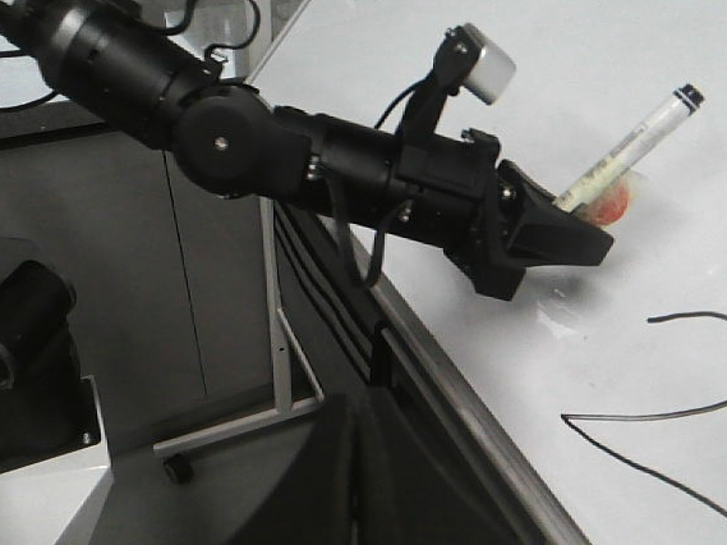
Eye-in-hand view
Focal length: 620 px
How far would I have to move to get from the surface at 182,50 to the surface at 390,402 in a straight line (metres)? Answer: 0.272 metres
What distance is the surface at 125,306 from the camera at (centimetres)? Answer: 117.4 centimetres
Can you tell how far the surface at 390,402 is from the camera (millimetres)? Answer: 106 millimetres
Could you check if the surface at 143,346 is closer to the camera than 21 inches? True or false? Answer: False
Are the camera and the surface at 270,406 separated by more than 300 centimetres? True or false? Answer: False
